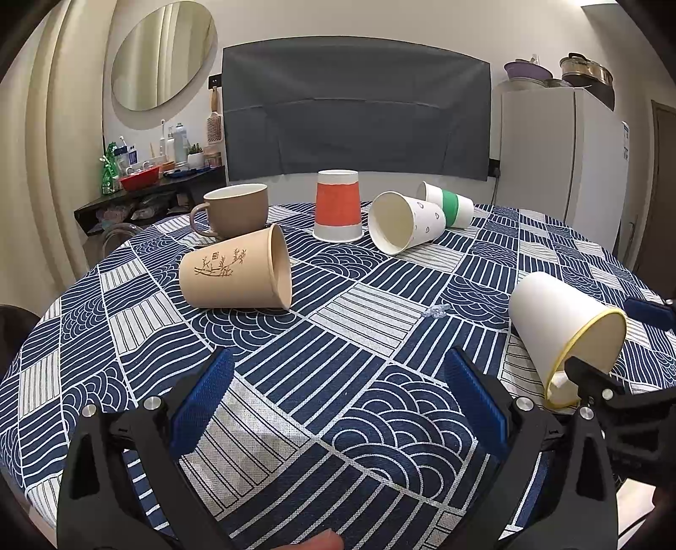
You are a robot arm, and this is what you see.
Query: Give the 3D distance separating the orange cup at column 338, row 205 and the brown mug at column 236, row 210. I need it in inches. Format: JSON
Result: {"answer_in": 5.5}
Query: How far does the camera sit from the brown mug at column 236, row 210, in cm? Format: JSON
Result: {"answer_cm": 32.9}
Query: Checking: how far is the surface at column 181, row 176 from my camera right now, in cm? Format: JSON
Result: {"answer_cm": 78.3}
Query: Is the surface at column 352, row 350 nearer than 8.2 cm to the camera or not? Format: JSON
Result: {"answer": false}
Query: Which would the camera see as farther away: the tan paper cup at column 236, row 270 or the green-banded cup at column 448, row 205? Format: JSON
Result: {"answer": "green-banded cup"}
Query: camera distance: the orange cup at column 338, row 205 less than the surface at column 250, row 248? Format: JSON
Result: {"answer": false}
